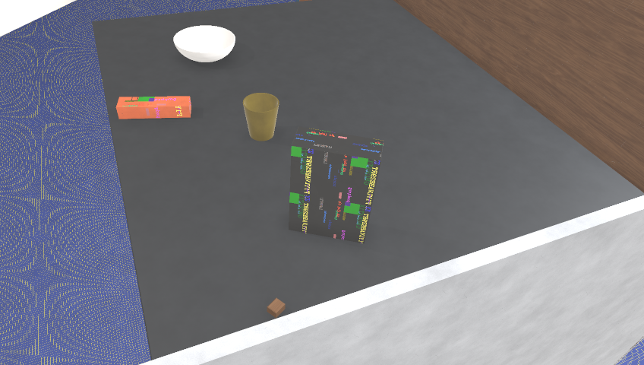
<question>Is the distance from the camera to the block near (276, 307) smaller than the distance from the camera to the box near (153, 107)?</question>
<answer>yep</answer>
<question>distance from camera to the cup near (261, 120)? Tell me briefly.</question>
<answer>The cup near (261, 120) appears at a camera distance of 45.5in.</answer>
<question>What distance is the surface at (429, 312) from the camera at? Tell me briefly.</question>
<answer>The estimated depth of the surface at (429, 312) from the camera is 22.5in.</answer>
